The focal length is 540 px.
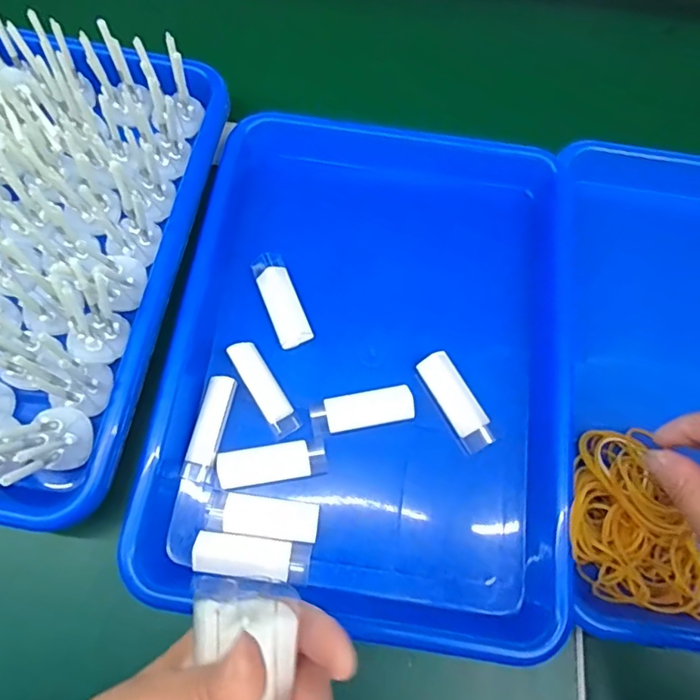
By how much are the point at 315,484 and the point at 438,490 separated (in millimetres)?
77

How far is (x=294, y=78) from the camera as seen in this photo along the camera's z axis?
6.664 feet

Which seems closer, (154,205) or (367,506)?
(367,506)

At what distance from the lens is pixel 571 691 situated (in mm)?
311

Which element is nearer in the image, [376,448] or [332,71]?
[376,448]

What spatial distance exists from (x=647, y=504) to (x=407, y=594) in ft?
0.498

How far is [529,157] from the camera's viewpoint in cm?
38.4

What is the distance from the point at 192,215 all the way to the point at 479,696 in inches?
14.17

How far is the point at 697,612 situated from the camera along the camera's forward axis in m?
0.313

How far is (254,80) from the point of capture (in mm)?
2072

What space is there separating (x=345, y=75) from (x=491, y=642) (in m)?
2.041

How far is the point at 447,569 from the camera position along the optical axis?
12.62 inches

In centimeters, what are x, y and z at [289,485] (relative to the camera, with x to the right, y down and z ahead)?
(-3.7, 8.3, 32.9)

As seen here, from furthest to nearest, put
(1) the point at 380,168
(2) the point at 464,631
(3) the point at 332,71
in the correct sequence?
(3) the point at 332,71 > (1) the point at 380,168 > (2) the point at 464,631

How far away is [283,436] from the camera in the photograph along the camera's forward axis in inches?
13.41

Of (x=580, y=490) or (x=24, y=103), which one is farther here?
(x=24, y=103)

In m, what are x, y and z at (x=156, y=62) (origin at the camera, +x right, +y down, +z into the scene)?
(-0.137, -0.202, 0.373)

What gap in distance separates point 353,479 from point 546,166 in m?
0.256

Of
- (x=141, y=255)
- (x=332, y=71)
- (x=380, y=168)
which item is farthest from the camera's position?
(x=332, y=71)

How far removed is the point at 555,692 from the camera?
316 millimetres

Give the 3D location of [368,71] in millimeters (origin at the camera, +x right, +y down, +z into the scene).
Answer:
(67, -1025, 1963)

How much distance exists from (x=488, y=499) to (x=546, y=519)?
34 millimetres

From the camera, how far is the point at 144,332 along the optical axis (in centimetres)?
32.2
